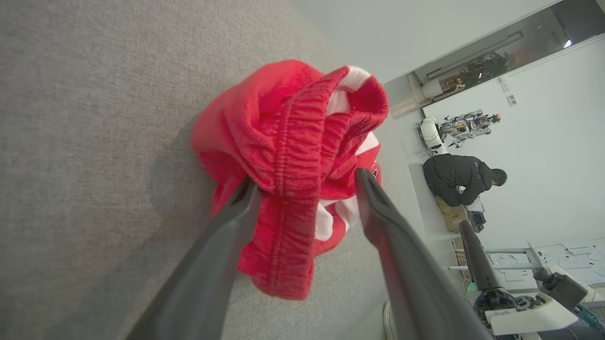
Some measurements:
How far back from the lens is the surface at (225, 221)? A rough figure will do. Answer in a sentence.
Along the camera's viewing axis, the surface at (225, 221) is 8 cm out.
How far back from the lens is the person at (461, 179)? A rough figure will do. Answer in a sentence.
Along the camera's viewing axis, the person at (461, 179) is 227 cm out.
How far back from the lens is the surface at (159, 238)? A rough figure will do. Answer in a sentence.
Along the camera's viewing axis, the surface at (159, 238) is 12 cm out.
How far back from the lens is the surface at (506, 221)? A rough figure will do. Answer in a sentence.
Along the camera's viewing axis, the surface at (506, 221) is 264 cm out.
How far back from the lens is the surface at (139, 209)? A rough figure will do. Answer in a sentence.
Along the camera's viewing axis, the surface at (139, 209) is 11 cm out.
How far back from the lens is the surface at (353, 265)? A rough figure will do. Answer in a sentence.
Along the camera's viewing axis, the surface at (353, 265) is 26 cm out.
